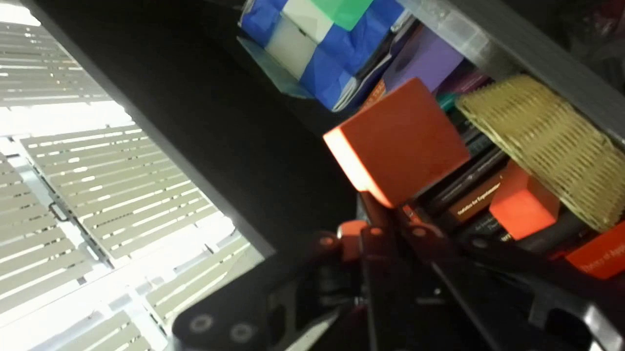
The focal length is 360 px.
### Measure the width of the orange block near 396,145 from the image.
4.9 centimetres.

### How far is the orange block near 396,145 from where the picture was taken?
14.7 centimetres.

